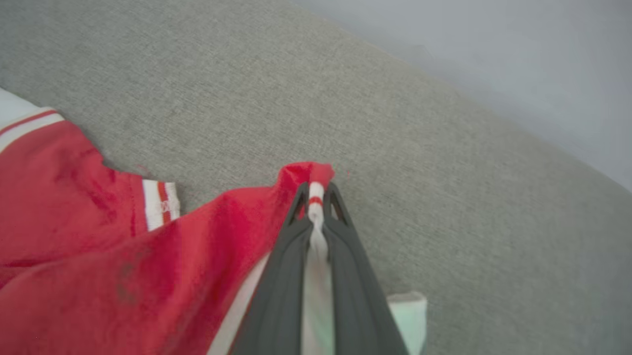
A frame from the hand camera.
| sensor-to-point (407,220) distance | 14.7 cm. |
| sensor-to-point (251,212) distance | 12.0 cm. |
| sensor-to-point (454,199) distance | 15.8 cm. |
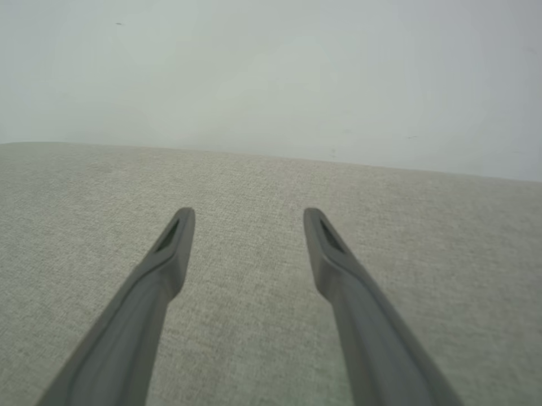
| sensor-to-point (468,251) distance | 16.9 cm. |
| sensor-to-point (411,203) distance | 21.5 cm. |
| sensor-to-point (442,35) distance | 34.2 cm. |
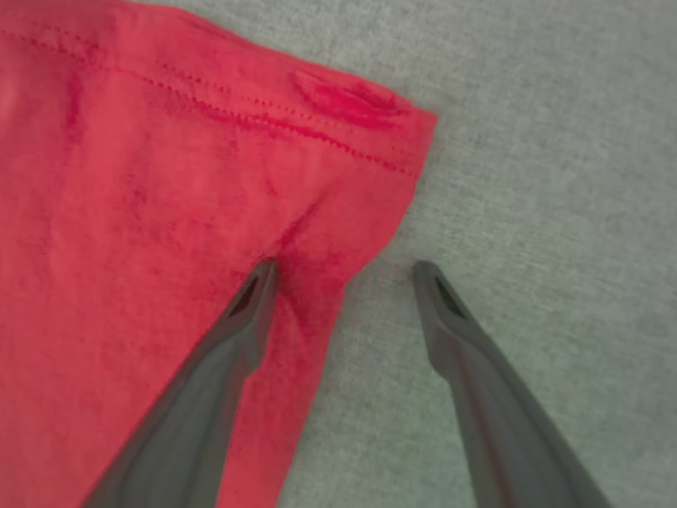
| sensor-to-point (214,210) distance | 9.9 cm. |
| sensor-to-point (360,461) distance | 10.5 cm. |
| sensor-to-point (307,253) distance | 10.0 cm. |
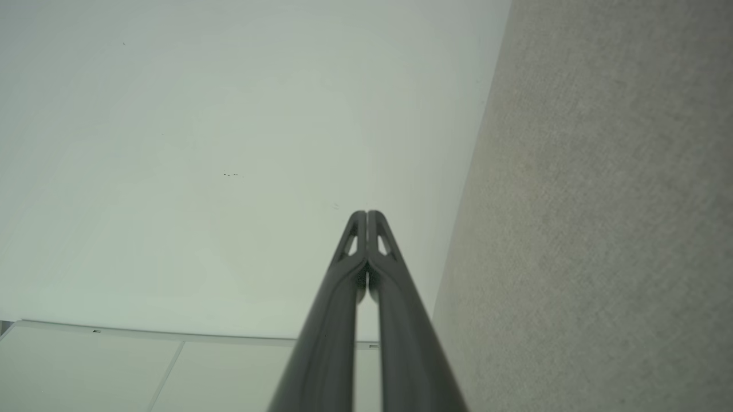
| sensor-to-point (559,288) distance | 19.1 cm. |
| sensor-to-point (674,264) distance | 11.8 cm. |
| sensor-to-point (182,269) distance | 70.7 cm. |
